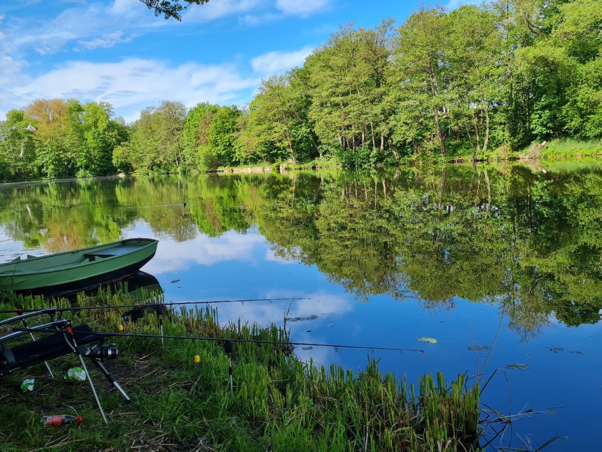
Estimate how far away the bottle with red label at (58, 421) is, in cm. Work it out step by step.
Endpoints: (40, 421), (82, 417)
Real span ≈ 34.0 cm
Apparent span = √((82 − 40)² + (421 − 417)²) = 42 px
Focal length ≈ 390 px
Distance = focal length × real span ÷ apparent span = 390 × 34.0 ÷ 42 = 315.7 cm
